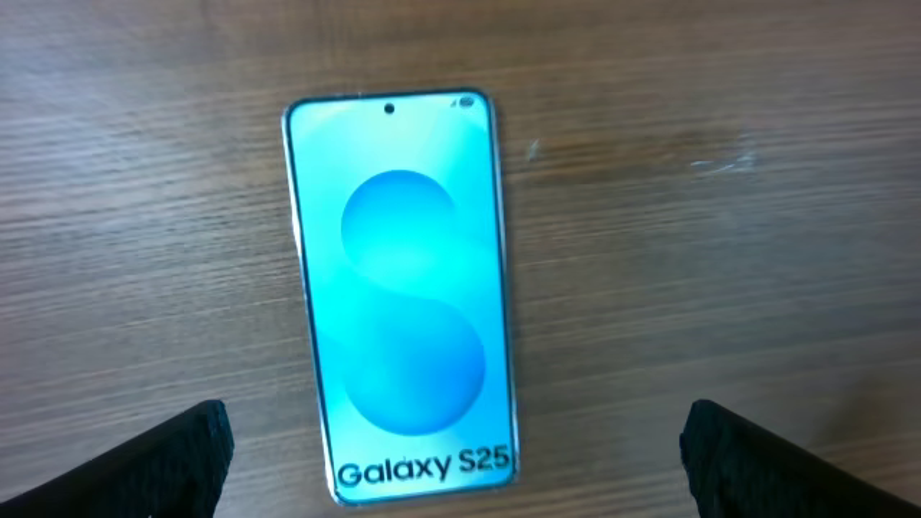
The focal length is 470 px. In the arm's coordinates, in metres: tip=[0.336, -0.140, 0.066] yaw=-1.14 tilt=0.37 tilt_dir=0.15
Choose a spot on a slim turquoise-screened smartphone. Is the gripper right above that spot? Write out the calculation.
Slim turquoise-screened smartphone: pixel (399, 294)
Going straight down, the gripper lands at: (436, 332)
Offset right in the image ≈ -0.013 m
Offset up in the image ≈ 0.015 m
Image right, in the arm's axes = (cos(yaw), sin(yaw)) = (cos(-1.14), sin(-1.14)) = (0.418, -0.909)
Image up, in the arm's axes = (-sin(yaw), cos(yaw)) = (0.909, 0.418)
Move = offset right × image right + offset up × image up = -0.013 × (0.418, -0.909) + 0.015 × (0.909, 0.418) = (0.008, 0.018) m
Target = tip + move = (0.336, -0.140) + (0.008, 0.018) = (0.344, -0.122) m
Length of the move = √(0.008² + 0.018²) = 0.01970 m
Lined up (within 0.02 m)? 0.01970 < 0.02, so yes
